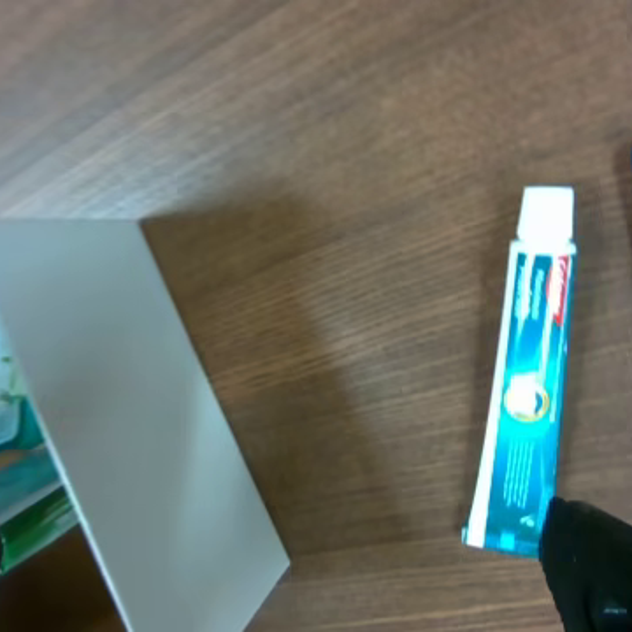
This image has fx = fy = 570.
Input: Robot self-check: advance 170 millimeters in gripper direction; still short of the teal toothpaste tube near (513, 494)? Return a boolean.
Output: False
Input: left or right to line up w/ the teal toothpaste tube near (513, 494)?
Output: Right
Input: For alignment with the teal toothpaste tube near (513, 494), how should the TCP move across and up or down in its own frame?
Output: 87 millimeters right, 82 millimeters down
